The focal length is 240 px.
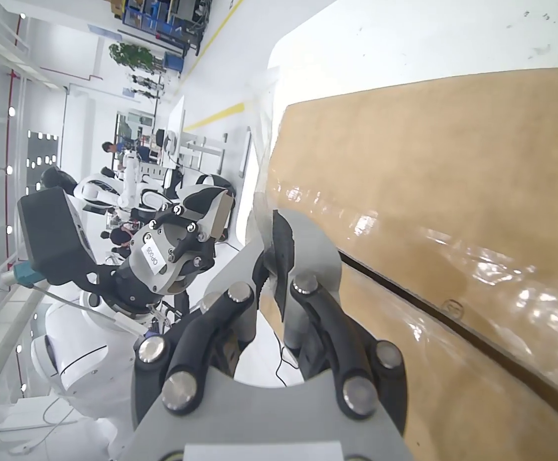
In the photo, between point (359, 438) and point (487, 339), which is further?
point (487, 339)

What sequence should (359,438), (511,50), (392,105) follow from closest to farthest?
(359,438), (392,105), (511,50)

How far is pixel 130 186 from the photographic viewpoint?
172.0cm

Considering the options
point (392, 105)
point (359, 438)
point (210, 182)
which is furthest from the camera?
point (210, 182)

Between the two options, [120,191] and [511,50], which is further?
[120,191]

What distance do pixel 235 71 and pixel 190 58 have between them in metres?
3.003

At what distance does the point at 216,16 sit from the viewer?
3672 millimetres

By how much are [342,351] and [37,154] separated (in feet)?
26.634

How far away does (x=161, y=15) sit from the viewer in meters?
4.041

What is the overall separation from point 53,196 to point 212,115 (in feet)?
11.612

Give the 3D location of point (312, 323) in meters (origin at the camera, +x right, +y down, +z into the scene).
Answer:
(0.011, 0.031, 0.079)

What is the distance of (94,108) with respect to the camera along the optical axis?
18.566 feet

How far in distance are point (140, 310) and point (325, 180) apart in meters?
0.218

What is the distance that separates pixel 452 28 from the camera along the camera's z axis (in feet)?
0.859

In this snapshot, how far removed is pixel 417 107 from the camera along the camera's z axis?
13.5 cm

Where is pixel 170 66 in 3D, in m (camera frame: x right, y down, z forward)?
(-2.409, -3.600, 4.991)

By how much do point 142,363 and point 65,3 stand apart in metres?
6.525

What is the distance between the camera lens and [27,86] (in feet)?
16.452

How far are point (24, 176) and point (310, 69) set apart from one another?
7.862m

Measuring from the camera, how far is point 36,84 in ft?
16.818

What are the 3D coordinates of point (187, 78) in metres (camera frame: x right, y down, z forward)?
(-1.960, -3.204, 4.839)

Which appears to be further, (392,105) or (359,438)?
(392,105)

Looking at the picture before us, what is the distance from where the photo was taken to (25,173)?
5.244 meters
